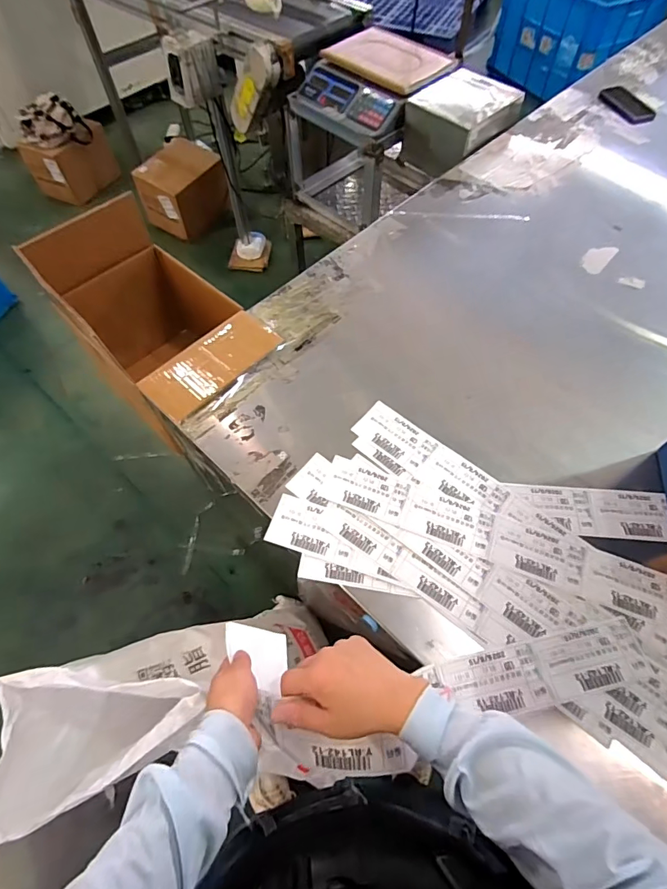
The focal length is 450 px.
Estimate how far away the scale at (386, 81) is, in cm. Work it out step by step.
Edges: (320, 128), (409, 40)
True span ≈ 34.1 cm
Apparent span = sqrt((409 - 320)^2 + (128 - 40)^2) = 125 px
Distance = focal length * true span / apparent span = 450 * 34.1 / 125 = 122.8 cm
